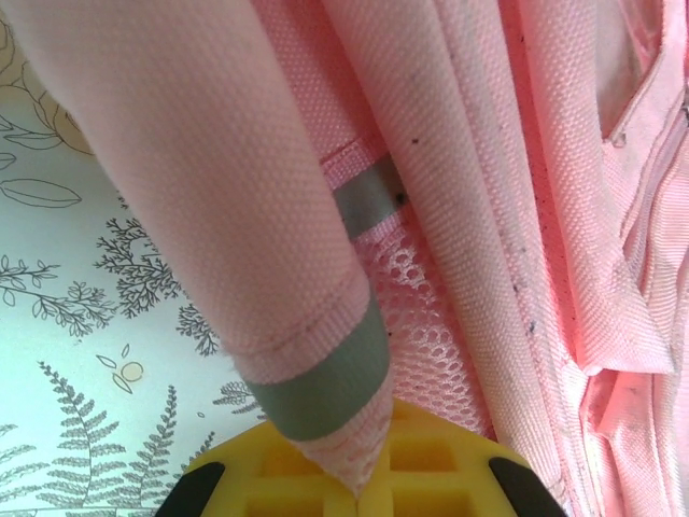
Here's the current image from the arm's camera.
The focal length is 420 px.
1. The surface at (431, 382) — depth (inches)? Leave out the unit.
3.8
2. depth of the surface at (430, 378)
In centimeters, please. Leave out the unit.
9.5
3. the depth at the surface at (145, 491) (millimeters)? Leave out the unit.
161
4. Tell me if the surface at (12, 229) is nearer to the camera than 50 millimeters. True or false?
false
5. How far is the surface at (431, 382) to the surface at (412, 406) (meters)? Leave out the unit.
0.014
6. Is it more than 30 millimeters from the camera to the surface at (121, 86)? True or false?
true
